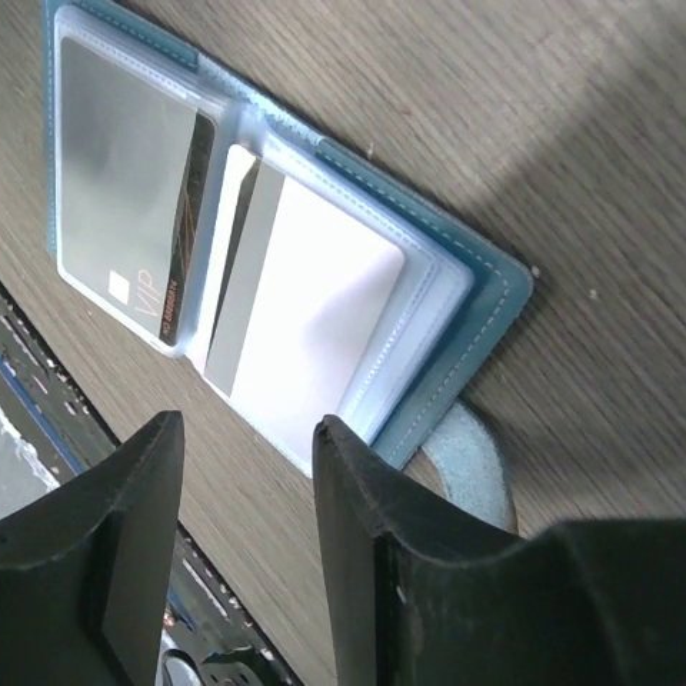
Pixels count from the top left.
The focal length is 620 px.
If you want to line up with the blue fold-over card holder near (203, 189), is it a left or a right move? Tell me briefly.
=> left
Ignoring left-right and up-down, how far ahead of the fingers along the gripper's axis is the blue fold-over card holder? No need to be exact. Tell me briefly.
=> Looks like 5 centimetres.
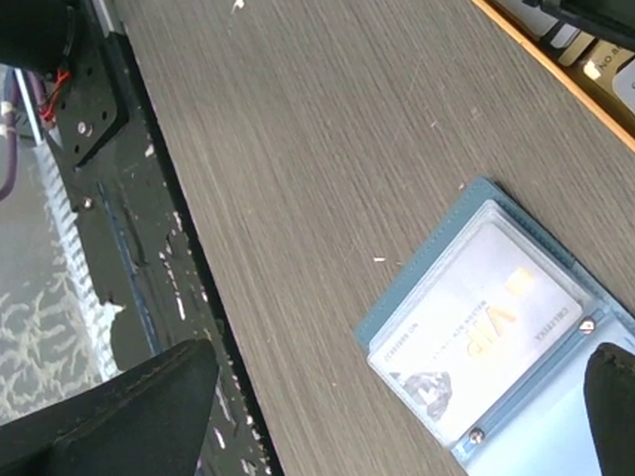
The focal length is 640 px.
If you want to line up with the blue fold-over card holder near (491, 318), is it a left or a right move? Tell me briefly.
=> right
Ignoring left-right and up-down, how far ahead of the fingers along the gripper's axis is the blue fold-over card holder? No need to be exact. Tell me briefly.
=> Looks like 8 centimetres.
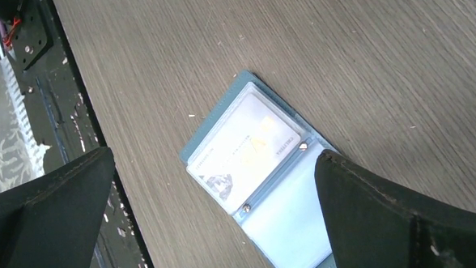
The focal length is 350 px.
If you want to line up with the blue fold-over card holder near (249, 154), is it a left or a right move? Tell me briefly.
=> right
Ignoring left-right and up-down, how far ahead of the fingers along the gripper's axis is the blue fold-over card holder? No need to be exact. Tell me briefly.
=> Looks like 7 centimetres.
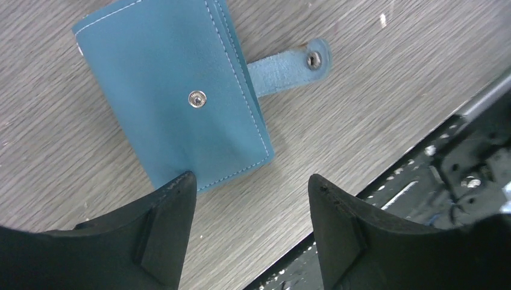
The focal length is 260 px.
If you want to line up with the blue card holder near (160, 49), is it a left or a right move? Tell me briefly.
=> left
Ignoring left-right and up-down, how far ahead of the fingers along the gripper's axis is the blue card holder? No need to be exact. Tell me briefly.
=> Looks like 3 centimetres.
